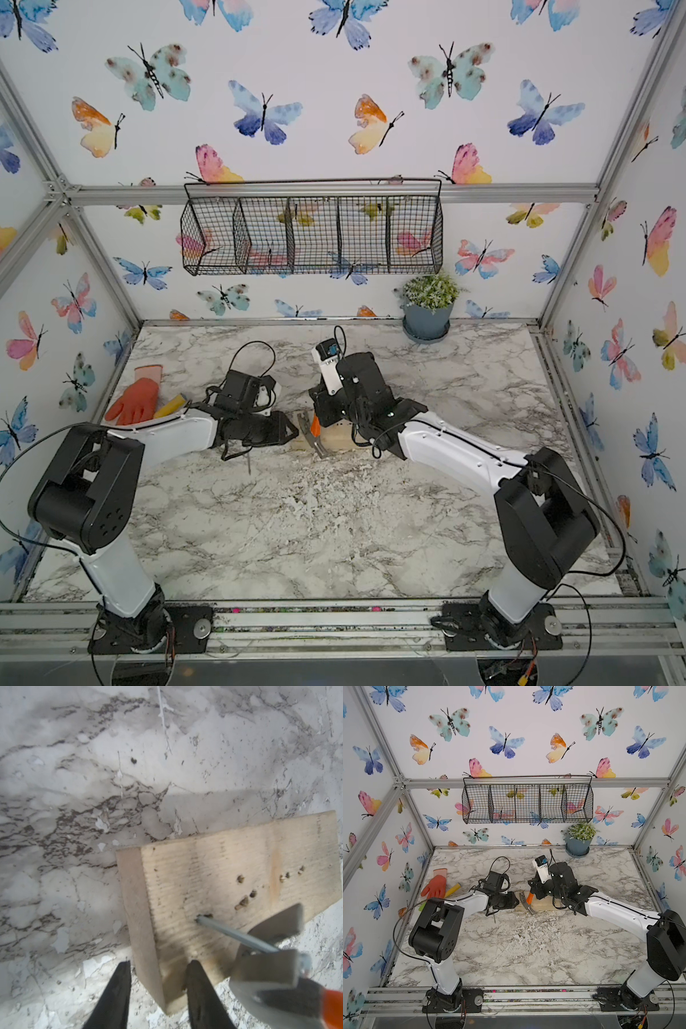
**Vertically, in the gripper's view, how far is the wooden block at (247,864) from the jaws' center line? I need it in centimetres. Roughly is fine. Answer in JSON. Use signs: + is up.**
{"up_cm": 4}

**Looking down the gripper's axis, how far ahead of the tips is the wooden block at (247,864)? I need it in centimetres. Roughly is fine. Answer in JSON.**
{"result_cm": 4}

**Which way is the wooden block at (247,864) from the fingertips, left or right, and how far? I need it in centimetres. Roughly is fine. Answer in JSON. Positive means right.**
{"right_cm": 5}

